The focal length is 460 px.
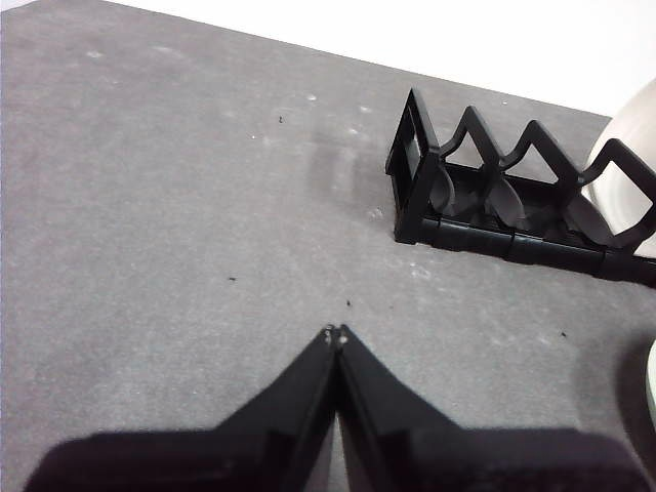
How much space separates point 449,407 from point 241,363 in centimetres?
11.1

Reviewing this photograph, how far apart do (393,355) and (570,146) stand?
47.2cm

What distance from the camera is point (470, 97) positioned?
677 mm

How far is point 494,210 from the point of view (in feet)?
1.27

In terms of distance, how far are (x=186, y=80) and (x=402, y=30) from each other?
1.137 ft

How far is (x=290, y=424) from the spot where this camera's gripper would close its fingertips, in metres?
0.05

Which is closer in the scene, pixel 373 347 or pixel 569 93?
pixel 373 347

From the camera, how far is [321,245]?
329 mm

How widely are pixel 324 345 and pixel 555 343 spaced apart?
0.782ft

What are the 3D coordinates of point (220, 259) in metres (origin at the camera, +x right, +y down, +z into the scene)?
(-0.073, 0.008, 0.295)

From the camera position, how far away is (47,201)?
0.994 feet

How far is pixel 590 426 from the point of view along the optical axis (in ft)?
0.83

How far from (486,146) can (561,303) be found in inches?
5.20

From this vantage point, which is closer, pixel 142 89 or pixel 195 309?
pixel 195 309

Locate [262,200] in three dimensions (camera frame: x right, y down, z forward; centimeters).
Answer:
(-5.6, -3.5, 35.7)

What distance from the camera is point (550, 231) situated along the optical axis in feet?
1.29

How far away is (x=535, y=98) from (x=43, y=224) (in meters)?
0.71

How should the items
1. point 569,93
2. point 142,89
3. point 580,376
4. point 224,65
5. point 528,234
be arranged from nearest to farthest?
1. point 580,376
2. point 528,234
3. point 142,89
4. point 224,65
5. point 569,93

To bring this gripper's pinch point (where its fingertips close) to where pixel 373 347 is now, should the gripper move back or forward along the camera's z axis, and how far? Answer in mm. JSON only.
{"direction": "forward", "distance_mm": 132}

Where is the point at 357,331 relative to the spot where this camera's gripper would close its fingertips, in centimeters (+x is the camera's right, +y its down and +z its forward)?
(1.3, 2.3, 14.0)

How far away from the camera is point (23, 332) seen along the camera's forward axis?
0.23 m

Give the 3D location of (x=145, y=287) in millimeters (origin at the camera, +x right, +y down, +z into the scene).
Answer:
(-108, 23, 264)

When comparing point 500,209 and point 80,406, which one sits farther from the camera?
point 500,209

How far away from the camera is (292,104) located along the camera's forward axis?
51.7cm

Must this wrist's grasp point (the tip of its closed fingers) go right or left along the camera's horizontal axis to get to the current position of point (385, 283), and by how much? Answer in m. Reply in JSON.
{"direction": "right", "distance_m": 0.034}

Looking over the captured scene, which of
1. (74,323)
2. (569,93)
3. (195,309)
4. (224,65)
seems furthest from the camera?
(569,93)

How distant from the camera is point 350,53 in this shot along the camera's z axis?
27.87 inches
